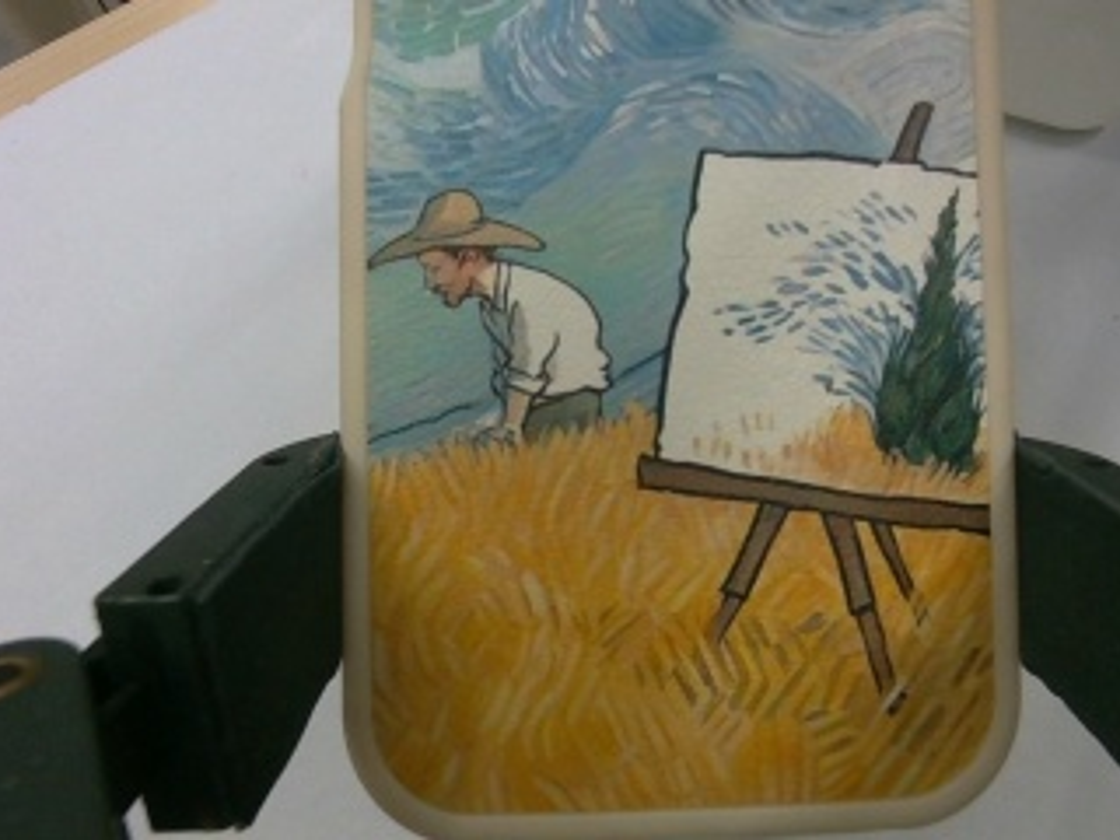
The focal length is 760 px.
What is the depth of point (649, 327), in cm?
8.1
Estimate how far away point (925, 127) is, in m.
0.083
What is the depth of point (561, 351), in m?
0.081
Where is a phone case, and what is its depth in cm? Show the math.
Location: (677, 365)
Edges: (344, 418), (1009, 418)
Size in the image = 1009 − 344 = 665 px
True size ≈ 7.2 cm
Distance from the camera = focal length × true size / size in the image = 760 × 7.2 / 665 = 8.2 cm
